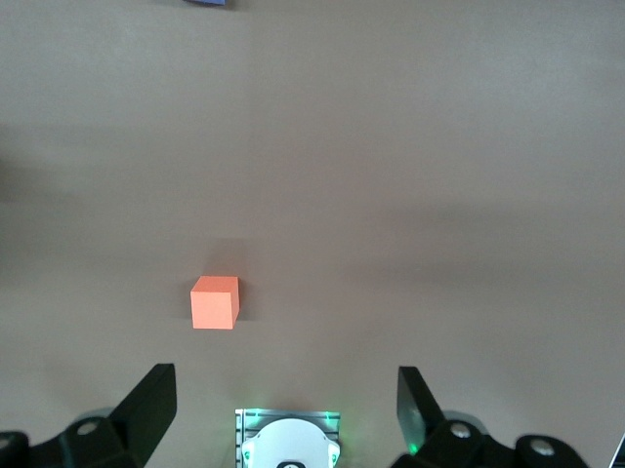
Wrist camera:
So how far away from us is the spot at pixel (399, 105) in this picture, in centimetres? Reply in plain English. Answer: The range from the camera to the spot at pixel (399, 105) is 53.7 centimetres.
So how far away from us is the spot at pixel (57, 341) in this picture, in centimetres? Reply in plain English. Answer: The range from the camera to the spot at pixel (57, 341) is 64.7 centimetres.
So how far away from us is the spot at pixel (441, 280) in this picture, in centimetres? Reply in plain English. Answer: The range from the camera to the spot at pixel (441, 280) is 62.7 centimetres.
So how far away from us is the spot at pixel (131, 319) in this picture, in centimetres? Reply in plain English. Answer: The range from the camera to the spot at pixel (131, 319) is 63.7 centimetres.
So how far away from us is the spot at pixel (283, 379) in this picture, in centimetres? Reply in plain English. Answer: The range from the camera to the spot at pixel (283, 379) is 68.4 centimetres.
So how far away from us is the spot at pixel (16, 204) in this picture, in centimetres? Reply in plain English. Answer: The range from the camera to the spot at pixel (16, 204) is 56.9 centimetres.
